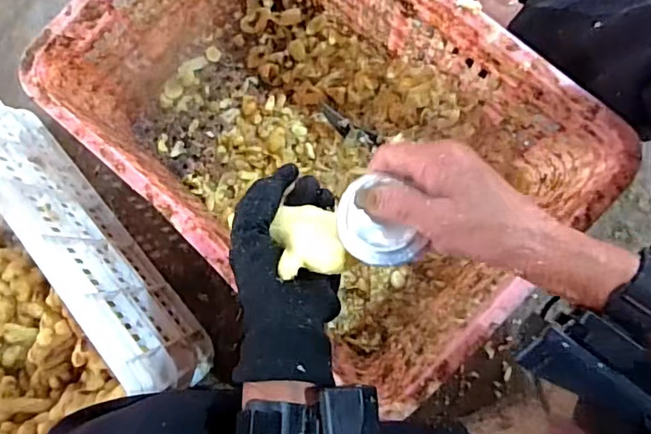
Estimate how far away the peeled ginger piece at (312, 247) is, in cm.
39.4
